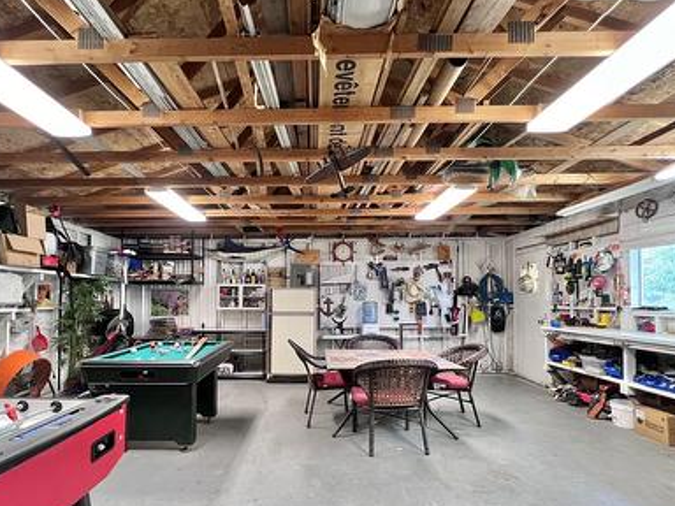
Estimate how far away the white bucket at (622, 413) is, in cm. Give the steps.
Edge pixels: (622, 398), (622, 428)
Actual size: about 33.1 cm
Size in pixels = 428 - 398 = 30 px
Focal length: about 400 px
Depth = focal length * actual size / size in pixels = 400 * 33.1 / 30 = 441.3 cm
